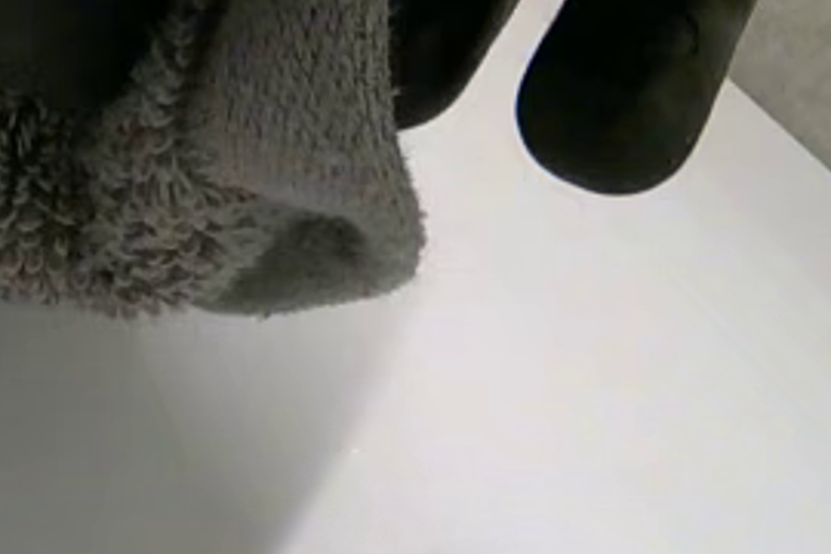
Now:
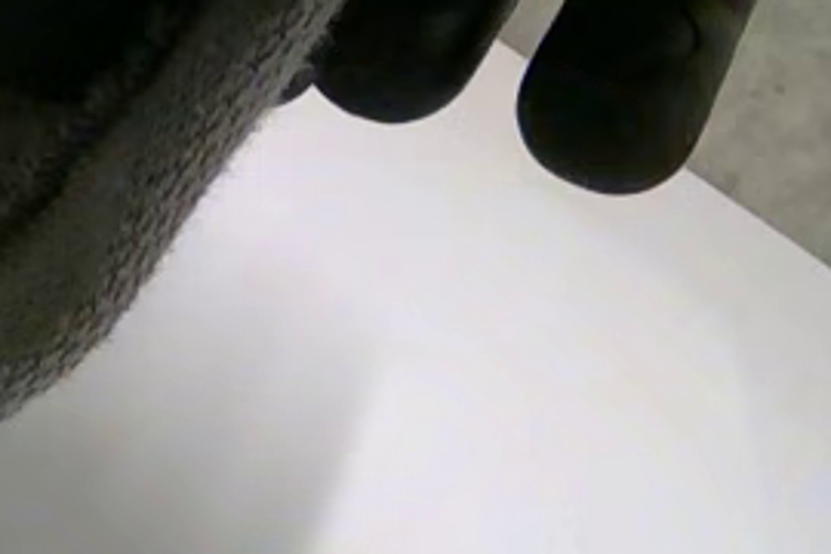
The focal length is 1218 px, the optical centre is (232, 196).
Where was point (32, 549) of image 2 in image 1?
[293, 483]
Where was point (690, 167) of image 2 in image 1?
out of view
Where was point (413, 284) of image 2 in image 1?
[635, 296]
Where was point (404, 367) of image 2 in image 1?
[626, 376]
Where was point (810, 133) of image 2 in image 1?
out of view
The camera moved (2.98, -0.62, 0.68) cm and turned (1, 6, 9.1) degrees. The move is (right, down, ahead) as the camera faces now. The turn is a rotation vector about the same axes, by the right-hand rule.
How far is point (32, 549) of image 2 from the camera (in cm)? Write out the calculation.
Same point in image 1: (293, 483)
Lens distortion: small
With the camera's turn undone = (293, 483) rotated by (-1, -6, -9.1) degrees = (212, 502)
Disparity in x = 212 − 32 = 180 px
Pixels from centre = 212 − 232 = -20 px
Depth = (focal length × move right − pixels from centre × move ahead) / disparity = (1218 × 2.98 − (-20) × 0.68) / 180 = (3629.64 − (-13.6)) / 180 = 3643.24 / 180 = 20.2 cm
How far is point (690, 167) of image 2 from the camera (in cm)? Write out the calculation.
Same point in image 1: out of view, so can't triangulate
Depth by eye ≈ 63.3 cm
